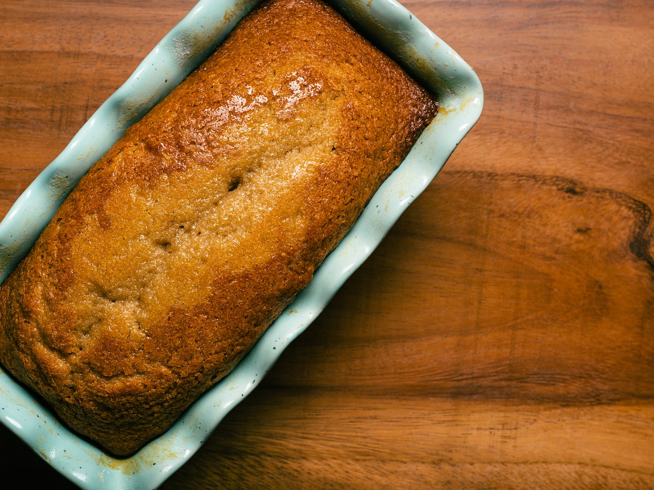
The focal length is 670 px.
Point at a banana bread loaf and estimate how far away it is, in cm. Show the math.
Pixel: (204, 223)
Edge pixels: (44, 397), (367, 44)
Span in pixels = √((367 - 44)² + (397 - 44)²) = 478 px
Actual span ≈ 21.9 cm
Distance = focal length × actual span / span in pixels = 670 × 21.9 / 478 = 30.7 cm
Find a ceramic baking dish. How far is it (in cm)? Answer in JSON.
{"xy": [110, 124], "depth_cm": 31.5}
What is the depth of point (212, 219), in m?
0.31
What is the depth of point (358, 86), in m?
0.32
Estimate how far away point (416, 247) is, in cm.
38.5
